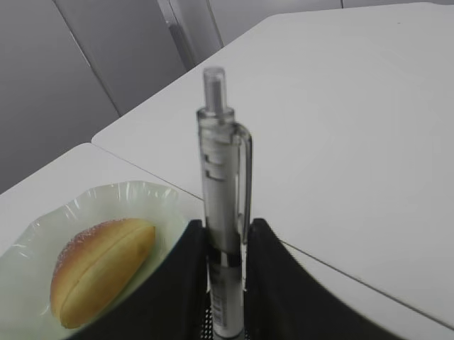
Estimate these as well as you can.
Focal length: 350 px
**What would you say the width of the bread is?
[1] 13.1 cm
[2] 7.0 cm**
[2] 7.0 cm

**camera to the bread distance pls
[1] 46.8 cm
[2] 99.3 cm
[3] 32.1 cm
[4] 68.2 cm**
[3] 32.1 cm

**Work out how far the bread at (x=98, y=265) is from the pen at (x=221, y=205).
[1] 15.4 cm
[2] 44.7 cm
[3] 26.2 cm**
[3] 26.2 cm

**What depth does the camera see the pen at?
[1] 4.0 cm
[2] 2.5 cm
[3] 6.4 cm
[4] 10.2 cm**
[4] 10.2 cm

